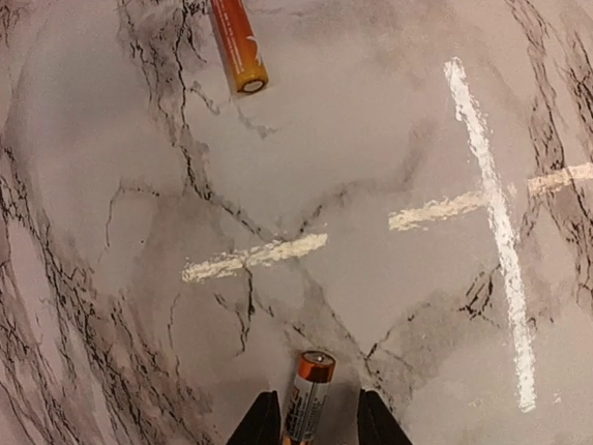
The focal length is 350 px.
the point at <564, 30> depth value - 8.5 centimeters
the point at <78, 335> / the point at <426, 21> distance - 17.0 centimeters
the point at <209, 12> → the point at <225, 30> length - 2.1 centimeters
